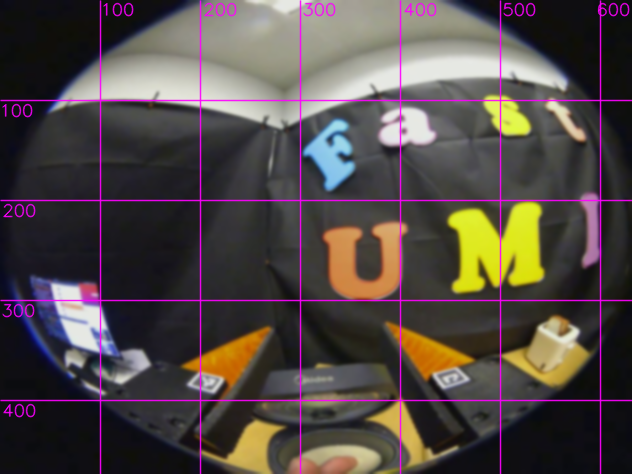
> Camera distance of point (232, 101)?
Its depth is about 1.07 metres.
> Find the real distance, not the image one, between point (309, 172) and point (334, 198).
0.20 metres
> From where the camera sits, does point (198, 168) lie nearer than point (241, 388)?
nope
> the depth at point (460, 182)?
It's roughly 0.51 metres from the lens.
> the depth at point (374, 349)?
Point (374, 349) sits about 0.64 metres away.
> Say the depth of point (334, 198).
That's 0.79 metres.
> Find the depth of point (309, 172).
Estimated at 0.86 metres.
